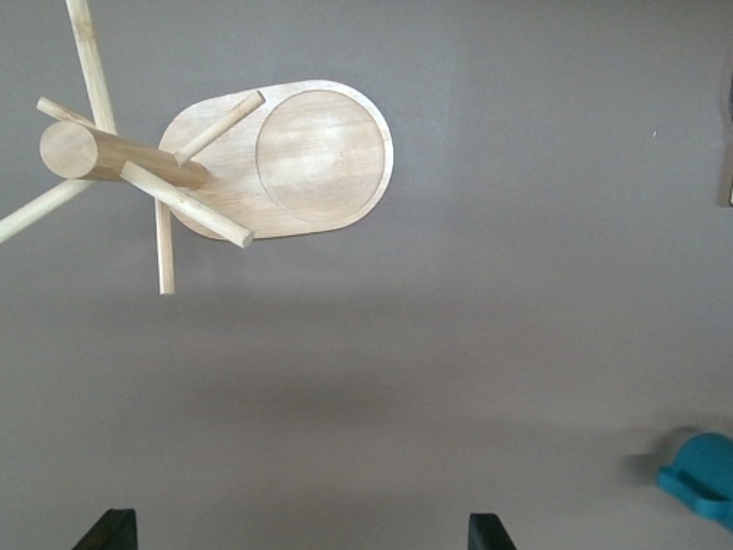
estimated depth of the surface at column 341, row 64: 52.3 centimeters
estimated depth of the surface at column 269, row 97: 51.3 centimeters
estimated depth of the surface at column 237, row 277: 53.7 centimeters
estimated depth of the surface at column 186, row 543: 56.6 centimeters
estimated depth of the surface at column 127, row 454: 54.8 centimeters
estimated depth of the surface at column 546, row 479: 60.0 centimeters
